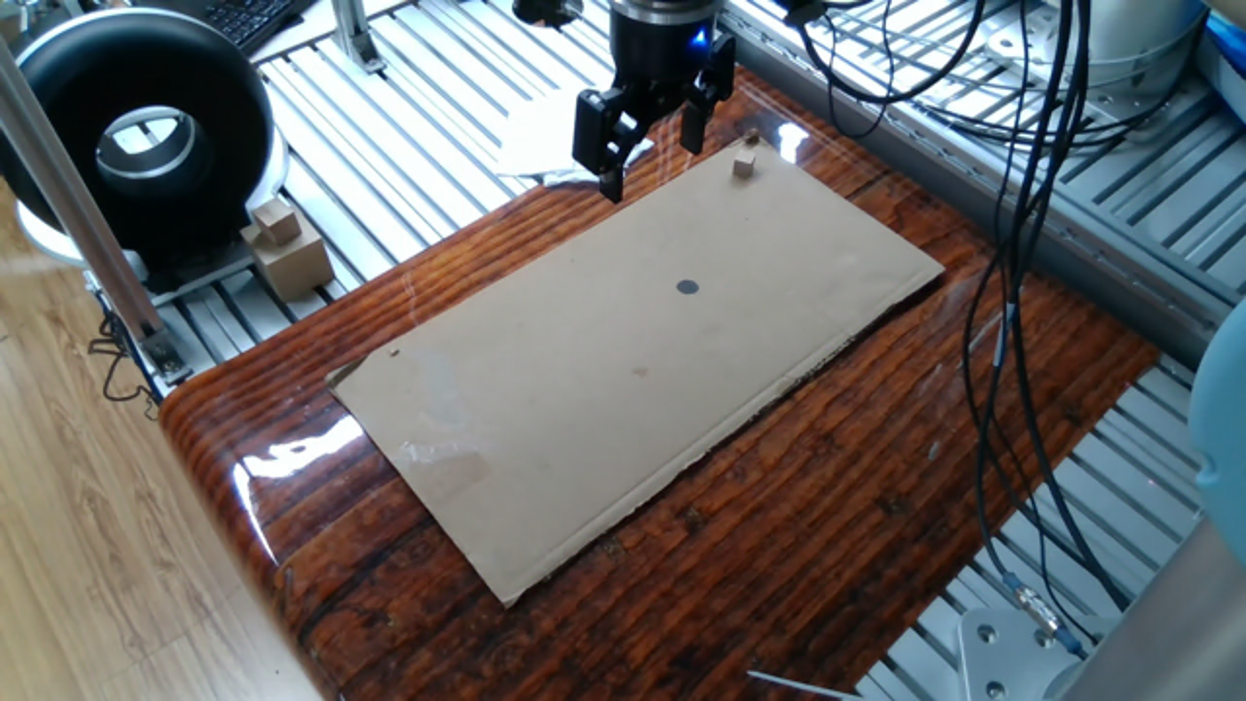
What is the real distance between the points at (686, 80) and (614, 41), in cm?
6.6
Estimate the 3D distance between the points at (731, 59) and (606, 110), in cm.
12.9
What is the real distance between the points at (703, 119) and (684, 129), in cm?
2.8
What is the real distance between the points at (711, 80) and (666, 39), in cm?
13.2
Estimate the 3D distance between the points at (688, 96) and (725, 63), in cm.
4.6
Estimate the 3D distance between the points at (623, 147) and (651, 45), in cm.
8.7
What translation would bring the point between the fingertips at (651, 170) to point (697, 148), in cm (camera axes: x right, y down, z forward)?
3.9, -2.0, 1.0
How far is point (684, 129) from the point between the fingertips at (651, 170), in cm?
4.7
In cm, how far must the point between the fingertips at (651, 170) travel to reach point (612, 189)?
5.1
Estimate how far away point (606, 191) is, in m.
0.709
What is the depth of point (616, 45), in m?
0.635
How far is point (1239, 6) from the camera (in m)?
0.353
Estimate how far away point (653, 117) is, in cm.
67.3
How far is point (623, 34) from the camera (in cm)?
62.0
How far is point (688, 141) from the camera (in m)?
0.760
